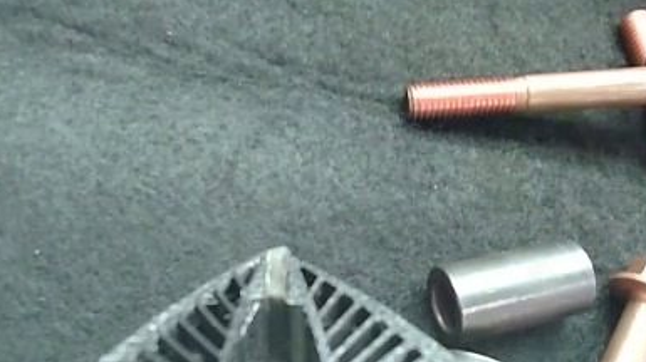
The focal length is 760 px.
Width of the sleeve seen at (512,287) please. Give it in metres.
Approx. 0.017 metres.
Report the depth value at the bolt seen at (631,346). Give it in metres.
Approx. 0.171 metres.
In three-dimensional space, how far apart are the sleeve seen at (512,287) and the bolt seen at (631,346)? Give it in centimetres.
Approx. 3.2 centimetres.
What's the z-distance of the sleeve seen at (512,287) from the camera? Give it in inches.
Approx. 6.4 inches.
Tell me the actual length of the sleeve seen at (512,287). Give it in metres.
Approx. 0.037 metres.
